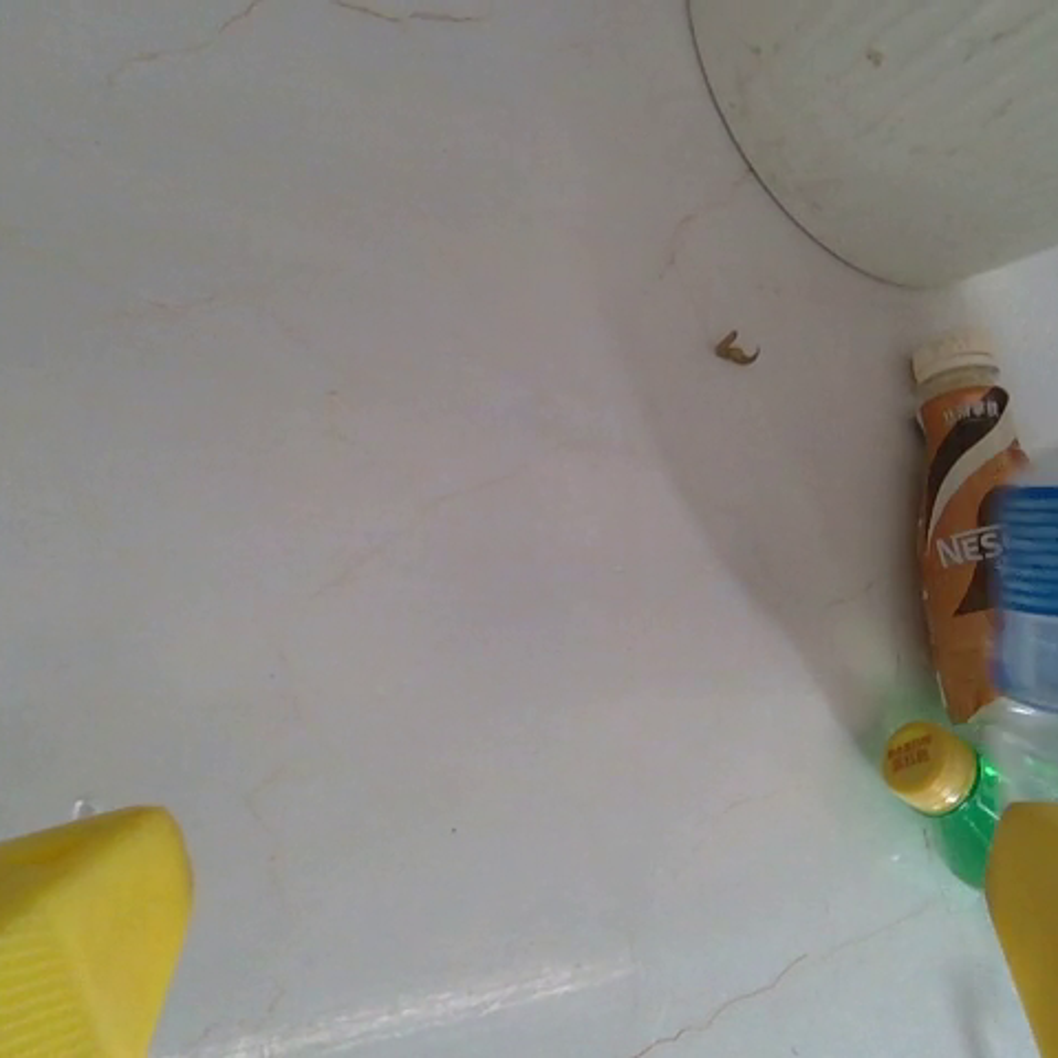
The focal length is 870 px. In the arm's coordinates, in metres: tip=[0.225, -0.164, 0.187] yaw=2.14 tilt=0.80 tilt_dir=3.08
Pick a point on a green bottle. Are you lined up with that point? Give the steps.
Green bottle: pixel (940, 776)
Spot straight below the gripper: (270, 747)
Offset right in the image ~ 0.219 m
Offset up in the image ~ -0.019 m
Image right, in the arm's axes = (cos(yaw), sin(yaw)) = (cos(2.14), sin(2.14)) = (-0.539, 0.842)
Image up, in the arm's axes = (-sin(yaw), cos(yaw)) = (-0.842, -0.539)
Move = offset right * image right + offset up * image up = 0.219 * (-0.539, 0.842) + (-0.019) * (-0.842, -0.539) = (-0.102, 0.195) m
New position = tip + move = (0.225, -0.164) + (-0.102, 0.195) = (0.123, 0.031) m
Distance to move = sqrt((-0.102)**2 + 0.195**2) = 0.220 m
Lined up (within 0.02 m)? 0.220 >= 0.02, so no
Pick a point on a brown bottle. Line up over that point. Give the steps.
Brown bottle: pixel (964, 417)
Spot straight below the gripper: (270, 747)
Offset right in the image ~ 0.264 m
Offset up in the image ~ 0.121 m
Image right, in the arm's axes = (cos(yaw), sin(yaw)) = (cos(2.14), sin(2.14)) = (-0.539, 0.842)
Image up, in the arm's axes = (-sin(yaw), cos(yaw)) = (-0.842, -0.539)
Move = offset right * image right + offset up * image up = 0.264 * (-0.539, 0.842) + 0.121 * (-0.842, -0.539) = (-0.244, 0.157) m
New position = tip + move = (0.225, -0.164) + (-0.244, 0.157) = (-0.019, -0.007) m
Distance to move = sqrt((-0.244)**2 + 0.157**2) = 0.290 m
Already lined up (within 0.02 m)? 0.290 >= 0.02, so no
